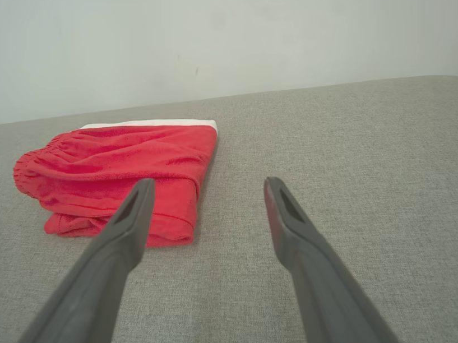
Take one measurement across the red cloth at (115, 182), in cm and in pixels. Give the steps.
True size ≈ 17.0 cm
Edge pixels: (15, 182), (201, 182)
Apparent size = 201 - 15 = 186 px
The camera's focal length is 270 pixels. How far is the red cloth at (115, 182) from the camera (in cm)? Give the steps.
Depth = focal length * true size / apparent size = 270 * 17.0 / 186 = 24.7 cm
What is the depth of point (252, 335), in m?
0.173
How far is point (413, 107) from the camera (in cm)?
33.3
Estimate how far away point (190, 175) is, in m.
0.233
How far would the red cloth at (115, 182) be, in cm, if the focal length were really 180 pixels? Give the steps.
Depth = focal length * true size / apparent size = 180 * 17.0 / 186 = 16.5 cm
